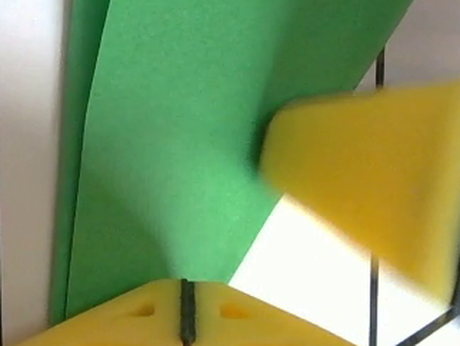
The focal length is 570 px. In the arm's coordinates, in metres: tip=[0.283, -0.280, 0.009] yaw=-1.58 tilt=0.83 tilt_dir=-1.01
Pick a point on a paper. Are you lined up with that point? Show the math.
Paper: pixel (210, 73)
Going straight down, the gripper lands at: (170, 303)
Offset right in the image: about 0.009 m
Offset up in the image: about 0.039 m
Image right, in the arm's axes = (cos(yaw), sin(yaw)) = (cos(-1.58), sin(-1.58)) = (-0.009, -1.000)
Image up, in the arm's axes = (-sin(yaw), cos(yaw)) = (1.000, -0.009)
Move = offset right * image right + offset up * image up = 0.009 * (-0.009, -1.000) + 0.039 * (1.000, -0.009) = (0.039, -0.009) m
Goal = tip + move = (0.283, -0.280) + (0.039, -0.009) = (0.322, -0.289) m
Distance to move = sqrt(0.039^2 + (-0.009)^2) = 0.040 m
Lined up (within 0.02 m)? 0.040 >= 0.02, so no
